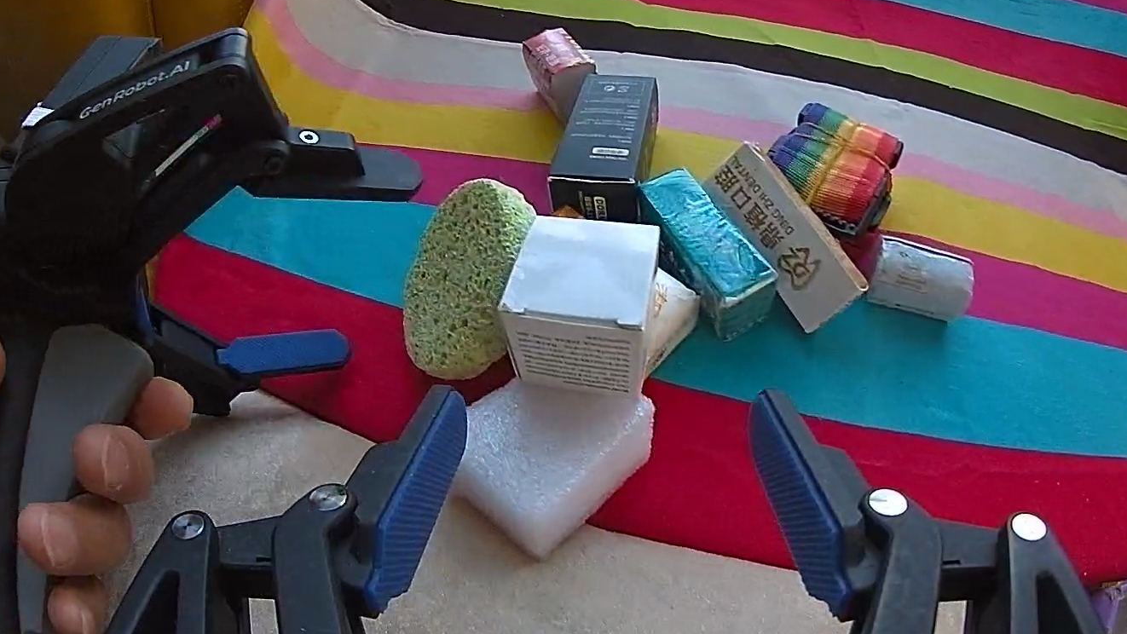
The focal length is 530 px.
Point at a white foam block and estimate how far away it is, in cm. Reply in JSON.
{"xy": [545, 457], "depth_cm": 14.5}
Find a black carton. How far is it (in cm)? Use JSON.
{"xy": [602, 161], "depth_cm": 22.4}
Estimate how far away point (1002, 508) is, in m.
0.146
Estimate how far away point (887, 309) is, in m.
0.210
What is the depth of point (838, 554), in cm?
6.6
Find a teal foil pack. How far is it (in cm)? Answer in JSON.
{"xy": [706, 249], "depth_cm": 20.0}
